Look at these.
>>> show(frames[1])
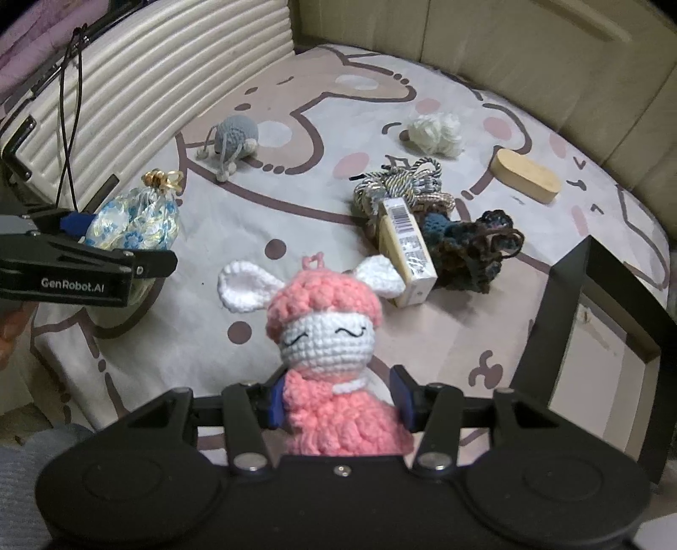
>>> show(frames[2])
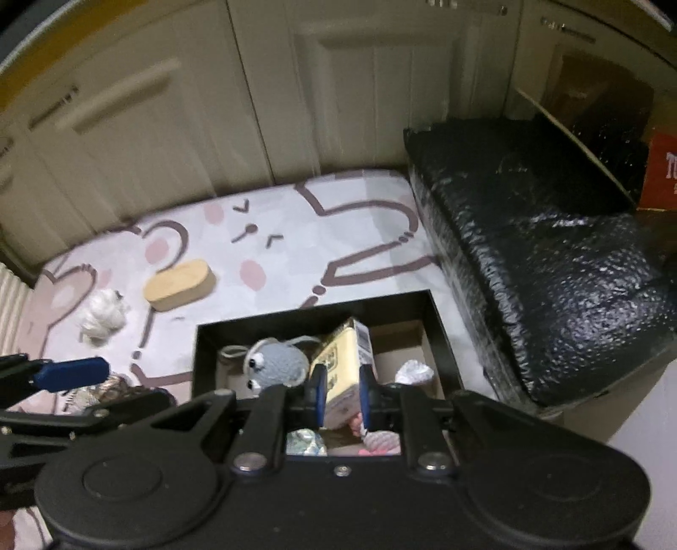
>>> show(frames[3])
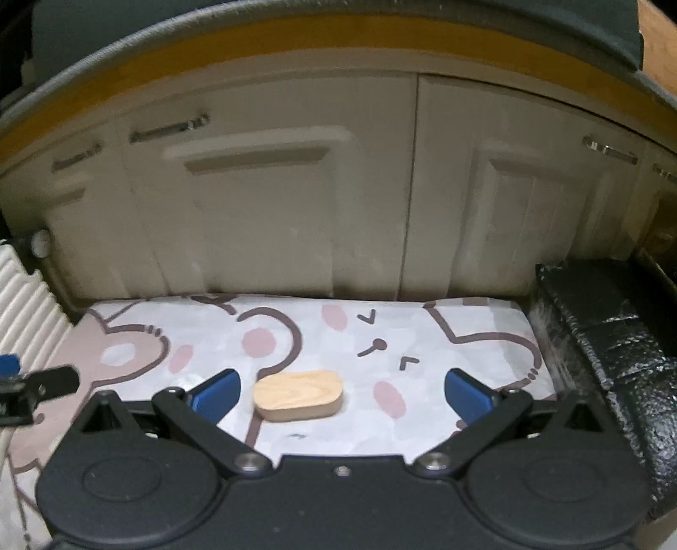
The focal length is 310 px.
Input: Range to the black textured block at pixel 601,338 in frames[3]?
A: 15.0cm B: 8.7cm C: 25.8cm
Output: C
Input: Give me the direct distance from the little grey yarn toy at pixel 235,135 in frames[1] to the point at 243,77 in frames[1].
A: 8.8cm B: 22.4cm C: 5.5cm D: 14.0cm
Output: B
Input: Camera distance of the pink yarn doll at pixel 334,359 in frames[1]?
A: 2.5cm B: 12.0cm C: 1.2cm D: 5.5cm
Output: B
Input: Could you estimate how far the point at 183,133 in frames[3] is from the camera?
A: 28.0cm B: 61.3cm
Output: A
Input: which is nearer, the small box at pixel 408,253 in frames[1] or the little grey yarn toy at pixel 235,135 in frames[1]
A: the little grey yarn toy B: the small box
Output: B
